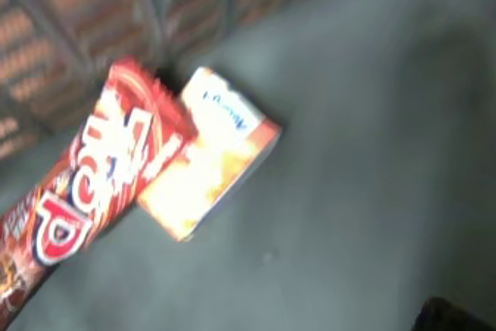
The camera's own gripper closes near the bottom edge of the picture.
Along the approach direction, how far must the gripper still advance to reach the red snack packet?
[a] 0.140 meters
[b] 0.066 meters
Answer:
a
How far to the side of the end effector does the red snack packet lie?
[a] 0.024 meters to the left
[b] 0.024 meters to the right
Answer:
a
